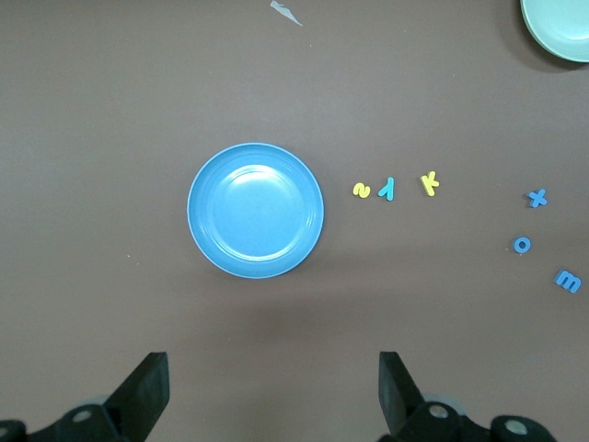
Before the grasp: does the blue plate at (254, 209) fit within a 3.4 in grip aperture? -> nope
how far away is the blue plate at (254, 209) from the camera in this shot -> 53.4 cm
